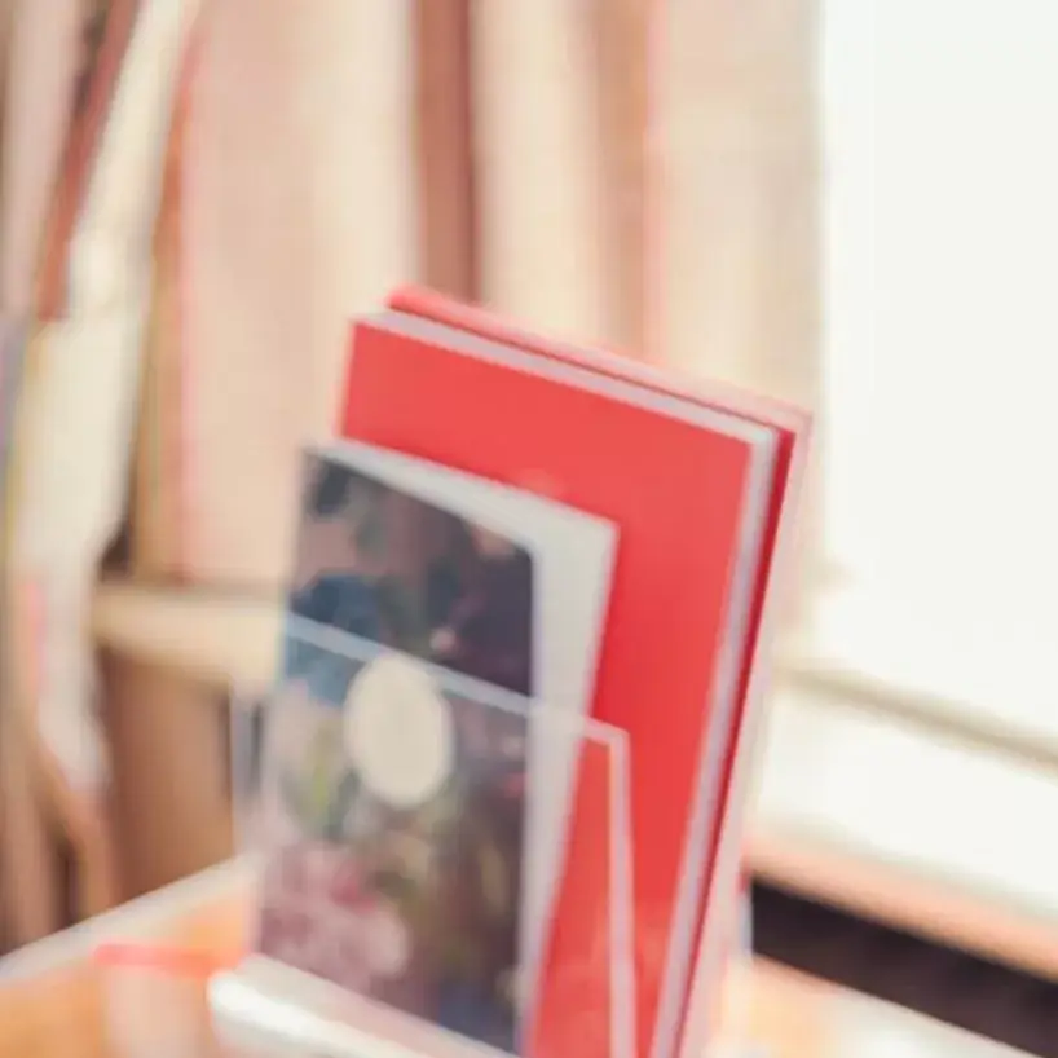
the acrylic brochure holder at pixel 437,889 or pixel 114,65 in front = acrylic brochure holder at pixel 437,889
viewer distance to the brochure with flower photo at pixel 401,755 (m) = 2.4
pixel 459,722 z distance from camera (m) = 2.4
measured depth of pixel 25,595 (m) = 3.1
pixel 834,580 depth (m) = 3.1
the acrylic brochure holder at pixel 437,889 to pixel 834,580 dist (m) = 0.7
